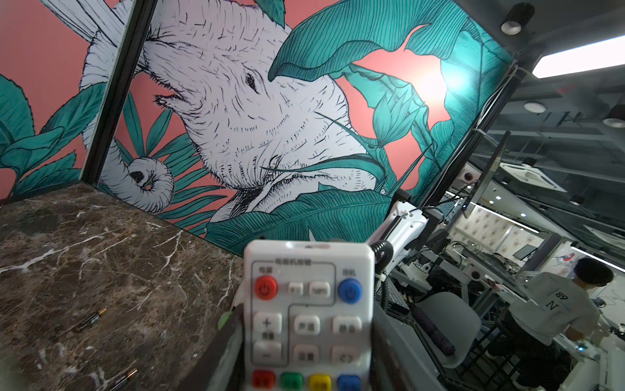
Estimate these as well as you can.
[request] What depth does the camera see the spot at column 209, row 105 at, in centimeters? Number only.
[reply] 66.6
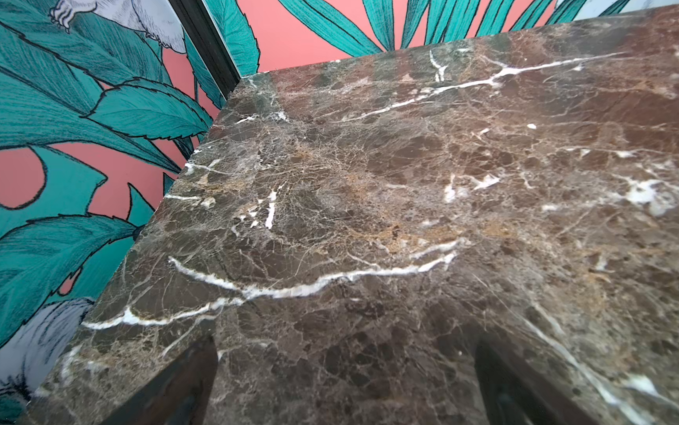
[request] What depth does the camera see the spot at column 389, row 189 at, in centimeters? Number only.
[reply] 21.7
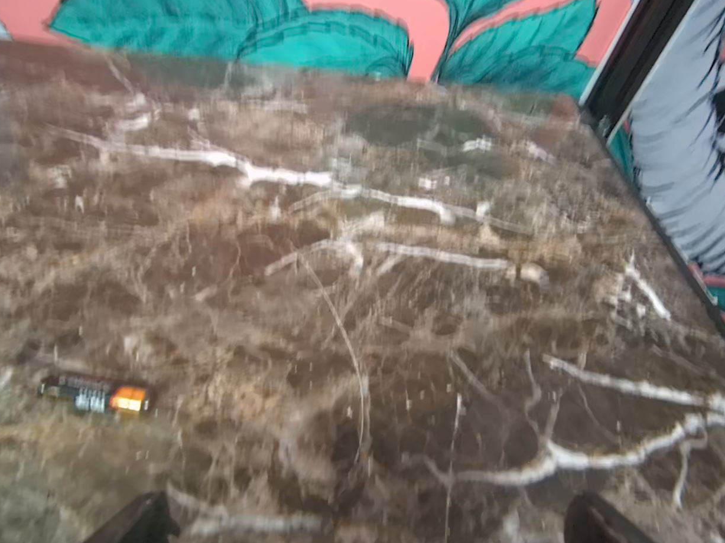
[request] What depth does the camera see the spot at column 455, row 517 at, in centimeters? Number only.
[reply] 15.6
